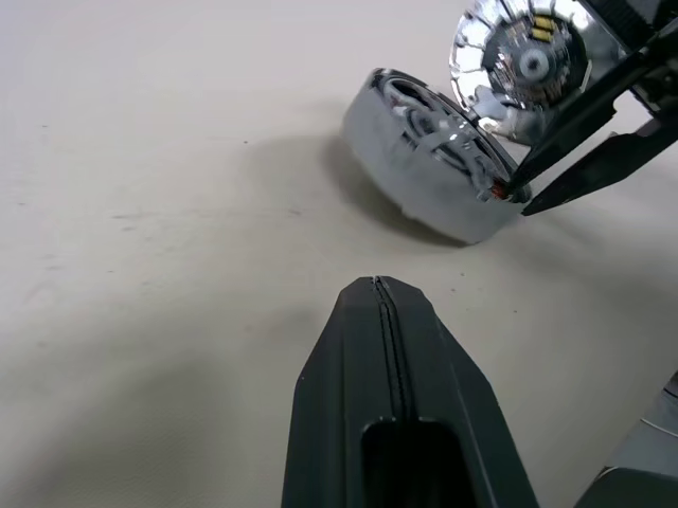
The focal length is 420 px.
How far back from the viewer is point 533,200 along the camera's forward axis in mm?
180

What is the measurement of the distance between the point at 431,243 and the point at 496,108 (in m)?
0.08

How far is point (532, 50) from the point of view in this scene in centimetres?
17.3

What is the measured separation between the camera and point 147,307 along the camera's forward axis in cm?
12.2

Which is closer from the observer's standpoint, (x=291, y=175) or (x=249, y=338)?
(x=249, y=338)

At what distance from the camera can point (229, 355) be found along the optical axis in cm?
11.3

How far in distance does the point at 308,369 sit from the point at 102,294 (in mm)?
83

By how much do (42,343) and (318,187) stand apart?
10.9 cm

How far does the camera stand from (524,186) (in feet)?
0.58

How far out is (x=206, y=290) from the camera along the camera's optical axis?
13.0cm

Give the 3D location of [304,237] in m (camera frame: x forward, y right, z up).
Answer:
(0.156, -0.013, 0.007)

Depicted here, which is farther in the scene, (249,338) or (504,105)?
(504,105)

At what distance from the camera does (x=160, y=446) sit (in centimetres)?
9.3

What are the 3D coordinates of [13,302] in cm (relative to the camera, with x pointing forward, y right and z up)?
(11.3, -9.0, -1.3)

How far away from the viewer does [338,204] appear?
0.17 meters

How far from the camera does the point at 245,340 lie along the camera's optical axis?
0.12 m

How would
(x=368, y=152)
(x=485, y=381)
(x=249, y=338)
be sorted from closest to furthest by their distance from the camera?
(x=485, y=381) < (x=249, y=338) < (x=368, y=152)

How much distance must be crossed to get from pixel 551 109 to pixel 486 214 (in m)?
0.06

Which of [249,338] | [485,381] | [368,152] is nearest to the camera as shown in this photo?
[485,381]

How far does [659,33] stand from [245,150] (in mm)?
159

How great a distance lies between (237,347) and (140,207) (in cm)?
6.8

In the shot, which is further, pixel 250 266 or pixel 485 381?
pixel 250 266

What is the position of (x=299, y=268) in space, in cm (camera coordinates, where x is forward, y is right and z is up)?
(14.5, -1.4, -0.4)
